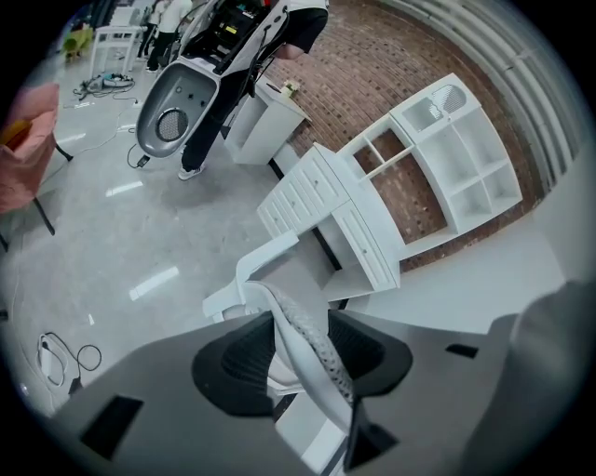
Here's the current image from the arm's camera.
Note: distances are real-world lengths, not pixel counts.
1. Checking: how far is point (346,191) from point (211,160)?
Estimated: 120.8 cm.
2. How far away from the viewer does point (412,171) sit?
Estimated at 94.2 cm.
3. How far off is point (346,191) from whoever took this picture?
Looks like 72.1 cm.
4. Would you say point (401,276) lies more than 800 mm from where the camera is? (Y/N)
Y
